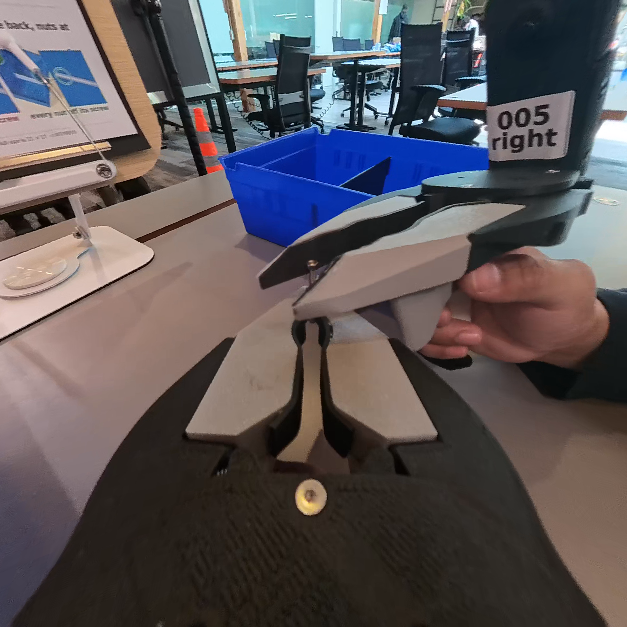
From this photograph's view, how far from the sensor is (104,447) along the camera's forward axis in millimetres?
187

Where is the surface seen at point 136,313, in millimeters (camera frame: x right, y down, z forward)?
(-191, -1, 283)

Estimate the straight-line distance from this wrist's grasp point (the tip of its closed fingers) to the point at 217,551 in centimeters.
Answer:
12.3

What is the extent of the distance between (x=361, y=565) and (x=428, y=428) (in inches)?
1.33

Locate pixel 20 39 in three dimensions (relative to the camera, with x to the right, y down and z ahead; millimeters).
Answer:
(-220, -206, 197)

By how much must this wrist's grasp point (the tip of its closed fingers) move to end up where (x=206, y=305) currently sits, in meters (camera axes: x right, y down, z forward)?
(-0.118, 0.006, 0.137)

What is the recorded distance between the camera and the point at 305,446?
0.606 feet

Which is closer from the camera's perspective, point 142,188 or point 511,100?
point 511,100

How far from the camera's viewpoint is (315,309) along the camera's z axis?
9.2 centimetres

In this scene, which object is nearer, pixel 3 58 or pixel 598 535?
pixel 598 535

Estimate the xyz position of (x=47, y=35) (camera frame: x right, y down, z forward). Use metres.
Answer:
(-0.208, -0.217, 0.206)

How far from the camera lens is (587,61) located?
107mm

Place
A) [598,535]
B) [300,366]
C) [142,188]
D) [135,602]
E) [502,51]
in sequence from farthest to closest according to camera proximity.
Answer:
[142,188]
[598,535]
[502,51]
[300,366]
[135,602]

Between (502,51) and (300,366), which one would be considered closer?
(300,366)

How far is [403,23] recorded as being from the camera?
176.8cm

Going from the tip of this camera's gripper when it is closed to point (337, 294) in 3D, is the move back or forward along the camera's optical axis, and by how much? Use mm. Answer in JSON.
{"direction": "back", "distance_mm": 63}

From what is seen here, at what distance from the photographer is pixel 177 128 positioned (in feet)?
13.793

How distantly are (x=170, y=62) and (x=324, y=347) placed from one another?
810 mm

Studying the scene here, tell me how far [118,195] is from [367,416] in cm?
256.4

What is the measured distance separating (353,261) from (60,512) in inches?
9.07

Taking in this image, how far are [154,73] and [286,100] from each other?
2.471 m

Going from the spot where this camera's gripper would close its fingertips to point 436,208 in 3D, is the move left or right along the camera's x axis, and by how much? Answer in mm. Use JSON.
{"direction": "right", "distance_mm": 69}

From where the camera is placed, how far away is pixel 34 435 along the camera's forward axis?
0.194 m

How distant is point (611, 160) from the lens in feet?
9.079

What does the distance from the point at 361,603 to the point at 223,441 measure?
0.130 feet

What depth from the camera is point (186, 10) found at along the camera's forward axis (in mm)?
588

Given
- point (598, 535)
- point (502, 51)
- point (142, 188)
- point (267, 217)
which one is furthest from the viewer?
point (142, 188)
